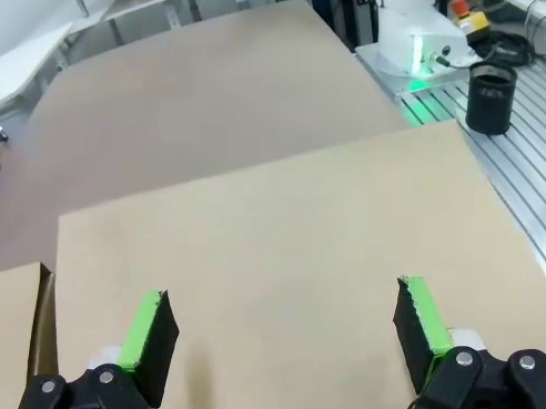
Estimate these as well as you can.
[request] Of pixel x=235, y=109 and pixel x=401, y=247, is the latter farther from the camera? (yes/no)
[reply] No
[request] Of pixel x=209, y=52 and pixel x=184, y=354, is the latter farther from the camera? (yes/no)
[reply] No
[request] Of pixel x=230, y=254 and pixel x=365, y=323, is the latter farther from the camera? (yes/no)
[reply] No
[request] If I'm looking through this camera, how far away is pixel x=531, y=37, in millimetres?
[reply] Roughly 743 mm
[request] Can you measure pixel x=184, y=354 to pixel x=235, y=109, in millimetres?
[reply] Roughly 369 mm
